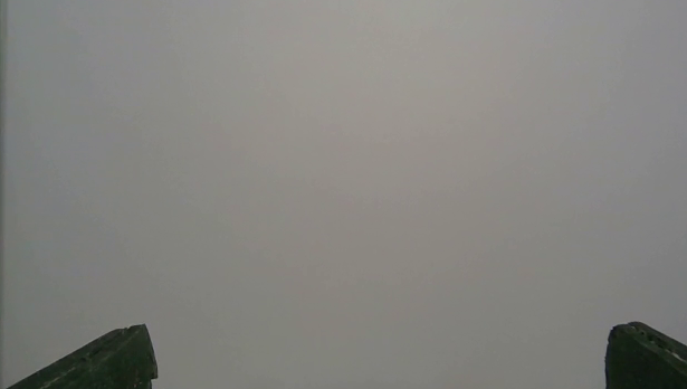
how far is it the spot at pixel column 151, row 32 to the spot at pixel column 533, row 299
Answer in centimetres.
About 66.1 cm.
Which is closer to the camera if you compare the spot at pixel column 533, row 299 and the spot at pixel column 151, row 32?
The spot at pixel column 151, row 32 sits closer.
Where along the depth axis is the spot at pixel column 193, row 196, counting from the camera (centimetres)?
About 64.1 cm from the camera.
how far away is the spot at pixel column 655, row 139 from the camera in this shot
Answer in centimetres.
The spot at pixel column 655, row 139 sits about 71.3 cm away.
Measure the spot at pixel column 260, row 306 to the spot at pixel column 614, row 95, straight line. Answer in centimetres.
Roughly 59.8 cm.
Camera distance of the spot at pixel column 260, row 306 (centimetres)?
Approximately 69.0 cm.
Using depth, how far is the spot at pixel column 655, row 139 from the spot at pixel column 204, row 231 (centimetres)?
I get 67.8 cm.
